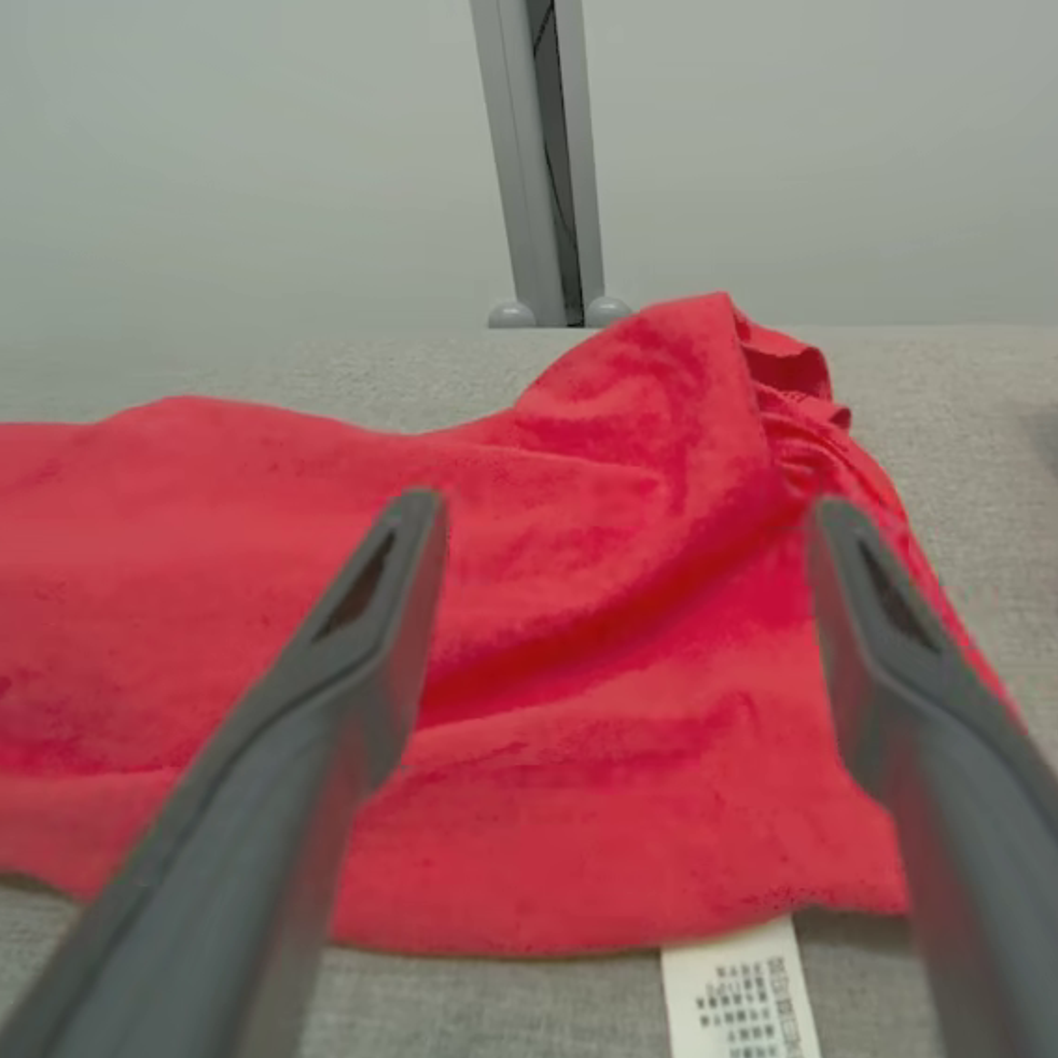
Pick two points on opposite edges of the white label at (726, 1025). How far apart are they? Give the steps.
Actual span ~ 2.5 cm
Edges: (668, 1038), (810, 1007)
Apparent span = sqrt((810 - 668)**2 + (1038 - 1007)**2) = 145 px
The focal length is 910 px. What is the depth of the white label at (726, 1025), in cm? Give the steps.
Distance from the camera = focal length * actual span / apparent span = 910 * 2.5 / 145 = 15.7 cm
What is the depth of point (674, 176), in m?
0.659
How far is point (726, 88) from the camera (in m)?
0.621
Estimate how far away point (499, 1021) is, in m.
0.160
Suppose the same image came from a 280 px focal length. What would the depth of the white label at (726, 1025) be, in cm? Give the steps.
Distance from the camera = focal length * actual span / apparent span = 280 * 2.5 / 145 = 4.8 cm
